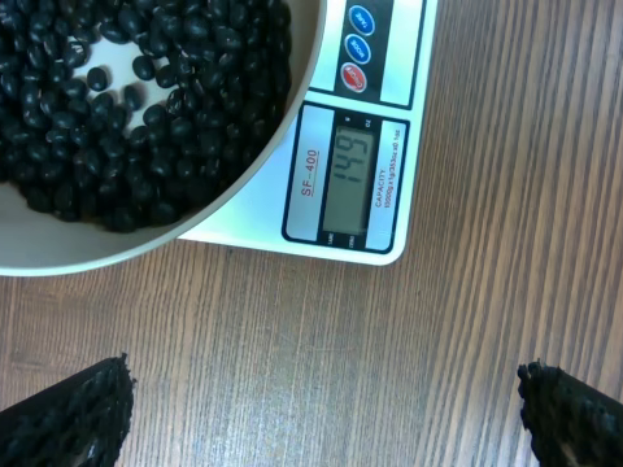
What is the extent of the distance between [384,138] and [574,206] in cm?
11.2

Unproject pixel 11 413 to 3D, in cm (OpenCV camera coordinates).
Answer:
(-4.7, 2.8, 6.9)

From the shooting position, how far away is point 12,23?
0.173 metres

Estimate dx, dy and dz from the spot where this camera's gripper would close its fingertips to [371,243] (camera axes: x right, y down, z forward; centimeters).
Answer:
(2.5, -2.9, 11.0)

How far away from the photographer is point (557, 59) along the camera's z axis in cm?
21.8

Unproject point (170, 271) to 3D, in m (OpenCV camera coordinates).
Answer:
(-0.072, 0.020, 0.222)

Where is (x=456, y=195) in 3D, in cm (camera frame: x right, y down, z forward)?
(7.7, -2.0, 21.9)

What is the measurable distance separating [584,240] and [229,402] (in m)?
0.209

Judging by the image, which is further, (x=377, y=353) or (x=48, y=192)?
(x=377, y=353)

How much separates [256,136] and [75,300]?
5.14 inches

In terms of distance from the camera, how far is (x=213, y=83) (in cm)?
17.4

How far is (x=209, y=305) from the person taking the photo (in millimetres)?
222

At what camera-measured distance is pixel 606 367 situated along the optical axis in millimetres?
218

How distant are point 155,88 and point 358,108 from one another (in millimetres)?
92

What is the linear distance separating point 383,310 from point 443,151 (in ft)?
0.295

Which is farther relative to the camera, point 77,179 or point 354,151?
point 354,151

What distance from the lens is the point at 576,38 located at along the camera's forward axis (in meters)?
0.218

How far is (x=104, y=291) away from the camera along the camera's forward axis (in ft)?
0.733

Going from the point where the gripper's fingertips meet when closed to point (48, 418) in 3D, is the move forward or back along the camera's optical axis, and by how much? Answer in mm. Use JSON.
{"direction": "back", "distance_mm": 24}

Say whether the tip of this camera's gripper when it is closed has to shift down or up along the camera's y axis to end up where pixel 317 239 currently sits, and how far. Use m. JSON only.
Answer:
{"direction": "up", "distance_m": 0.031}

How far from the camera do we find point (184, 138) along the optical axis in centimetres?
17.5

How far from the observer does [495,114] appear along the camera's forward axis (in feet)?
0.717

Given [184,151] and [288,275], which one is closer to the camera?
[184,151]

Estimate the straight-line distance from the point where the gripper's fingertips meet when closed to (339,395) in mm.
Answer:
136
